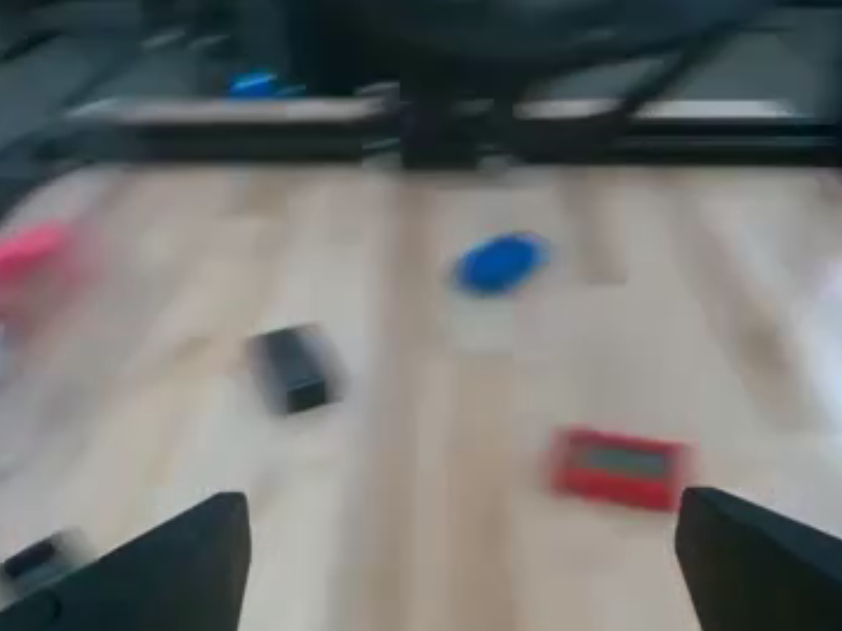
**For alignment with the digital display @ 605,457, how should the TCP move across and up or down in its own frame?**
Right: 3.5 in; down: 4.1 in

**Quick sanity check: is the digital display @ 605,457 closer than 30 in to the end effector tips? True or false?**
True

